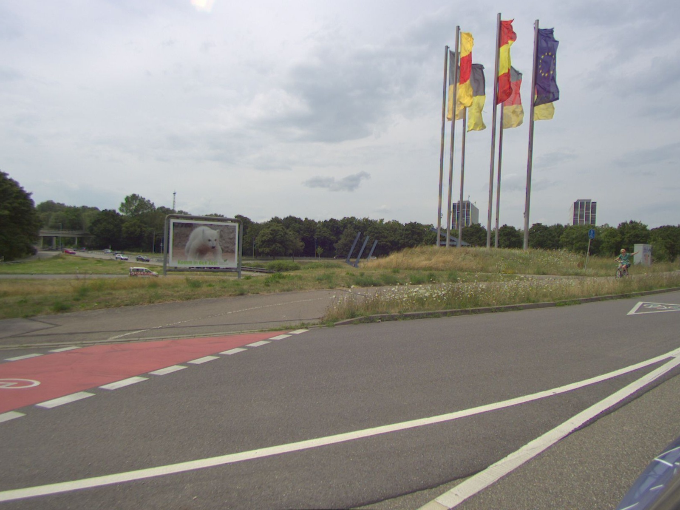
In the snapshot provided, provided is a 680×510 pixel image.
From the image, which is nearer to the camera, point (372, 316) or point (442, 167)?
point (372, 316)

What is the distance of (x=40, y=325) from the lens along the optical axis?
9.08 metres

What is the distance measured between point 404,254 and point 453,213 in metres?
5.61

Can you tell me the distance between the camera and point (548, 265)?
30.1 meters

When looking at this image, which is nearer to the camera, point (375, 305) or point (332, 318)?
point (332, 318)

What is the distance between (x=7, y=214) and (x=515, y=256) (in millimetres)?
54022

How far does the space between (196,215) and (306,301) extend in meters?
37.6

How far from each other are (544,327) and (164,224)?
43254mm

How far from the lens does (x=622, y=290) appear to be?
15.9m

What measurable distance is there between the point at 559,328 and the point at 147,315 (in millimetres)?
9306

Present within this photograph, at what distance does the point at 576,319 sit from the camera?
10.2m

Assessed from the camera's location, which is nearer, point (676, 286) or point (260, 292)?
point (260, 292)

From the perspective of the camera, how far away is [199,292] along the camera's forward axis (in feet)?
45.0

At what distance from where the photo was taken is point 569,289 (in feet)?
47.5

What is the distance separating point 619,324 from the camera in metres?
9.32

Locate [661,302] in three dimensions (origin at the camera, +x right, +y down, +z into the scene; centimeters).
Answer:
(1014, 145, 1359)

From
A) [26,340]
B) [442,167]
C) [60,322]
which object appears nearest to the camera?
[26,340]

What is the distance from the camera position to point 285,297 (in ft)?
43.1

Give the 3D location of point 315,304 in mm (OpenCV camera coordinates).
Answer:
(-734, 1384, 12255)

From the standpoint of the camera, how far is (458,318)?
10.4 m

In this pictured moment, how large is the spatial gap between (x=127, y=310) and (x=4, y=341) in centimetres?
310

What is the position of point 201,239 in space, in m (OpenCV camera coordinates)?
(-15.58, -1.69, 46.96)

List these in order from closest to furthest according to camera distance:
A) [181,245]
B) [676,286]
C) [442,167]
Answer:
[676,286], [442,167], [181,245]
